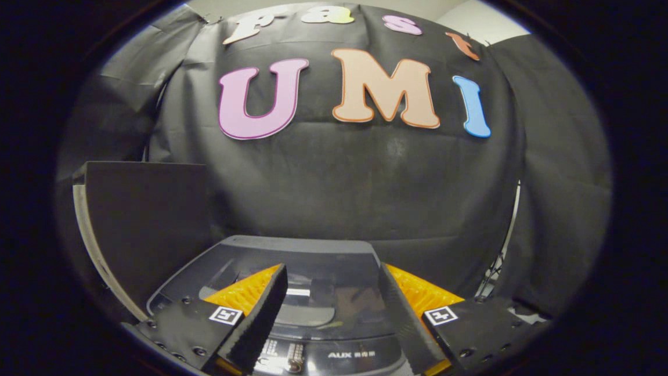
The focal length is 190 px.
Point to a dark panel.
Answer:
(143, 216)

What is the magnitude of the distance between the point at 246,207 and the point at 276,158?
186 mm

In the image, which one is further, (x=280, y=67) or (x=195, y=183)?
(x=280, y=67)

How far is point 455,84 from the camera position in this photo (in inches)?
19.22

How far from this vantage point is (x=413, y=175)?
51.2 centimetres

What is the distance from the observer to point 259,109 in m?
0.48

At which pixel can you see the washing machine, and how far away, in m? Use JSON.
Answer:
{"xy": [311, 257], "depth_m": 0.358}

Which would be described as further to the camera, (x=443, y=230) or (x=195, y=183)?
(x=443, y=230)

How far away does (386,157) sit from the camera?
50.3 centimetres

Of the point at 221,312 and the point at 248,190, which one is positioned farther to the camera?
the point at 248,190

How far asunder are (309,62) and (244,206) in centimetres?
53.7

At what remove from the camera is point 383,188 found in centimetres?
51.3

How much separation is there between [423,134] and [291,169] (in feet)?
1.31

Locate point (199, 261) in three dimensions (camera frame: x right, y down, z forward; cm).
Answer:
(-28.1, 17.0, 29.3)

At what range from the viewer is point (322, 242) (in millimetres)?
431

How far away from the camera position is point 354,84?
1.475 feet

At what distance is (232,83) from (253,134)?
24.7 cm

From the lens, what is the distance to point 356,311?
0.21 meters

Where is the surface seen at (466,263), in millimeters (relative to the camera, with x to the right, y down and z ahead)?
(520, 334, 559)
